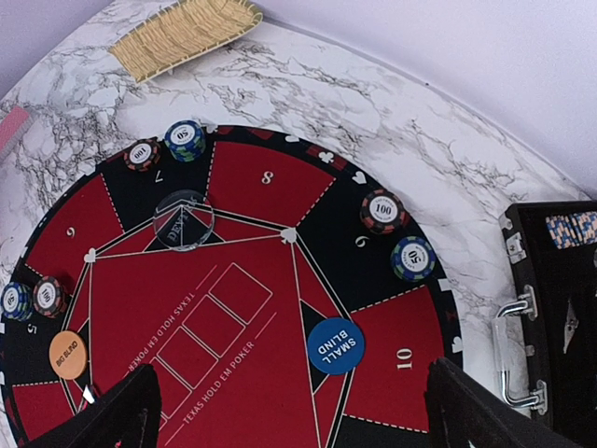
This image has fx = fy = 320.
depth of the spot at (367, 171)
32.6 cm

whats closer to the camera the spot at (417, 243) or the spot at (353, 127)
The spot at (417, 243)

The blue small-blind disc at (335, 345) is how far from the camera?
25.2 cm

Can you tell how far the spot at (342, 309) is from the camera?
26.8 cm

